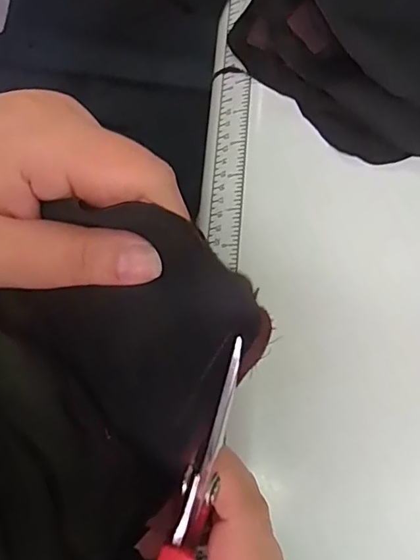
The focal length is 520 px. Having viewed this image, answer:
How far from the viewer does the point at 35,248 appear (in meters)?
0.15

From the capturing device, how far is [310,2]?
0.33 meters

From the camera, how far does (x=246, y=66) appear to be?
0.37 m

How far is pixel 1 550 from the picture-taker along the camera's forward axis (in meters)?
0.26

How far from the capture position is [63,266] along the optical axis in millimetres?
158

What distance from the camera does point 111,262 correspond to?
160mm

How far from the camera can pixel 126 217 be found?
0.16 meters

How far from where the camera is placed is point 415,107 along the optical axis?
354 mm

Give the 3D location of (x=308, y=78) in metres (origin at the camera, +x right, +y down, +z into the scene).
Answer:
(0.067, -0.141, 0.347)

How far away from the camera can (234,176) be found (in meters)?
0.35

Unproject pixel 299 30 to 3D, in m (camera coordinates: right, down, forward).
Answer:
(0.061, -0.172, 0.339)

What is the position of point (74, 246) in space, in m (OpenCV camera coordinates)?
(-0.042, -0.012, 0.157)
